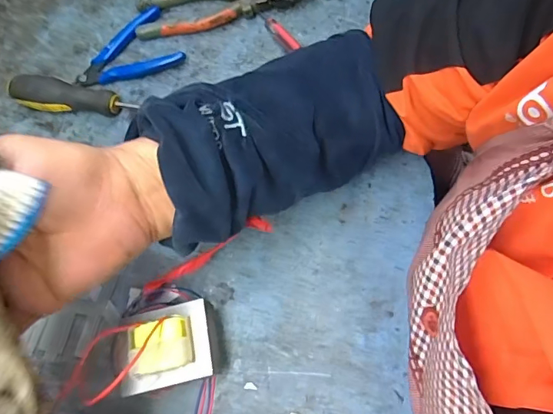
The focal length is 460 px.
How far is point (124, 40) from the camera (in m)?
0.480
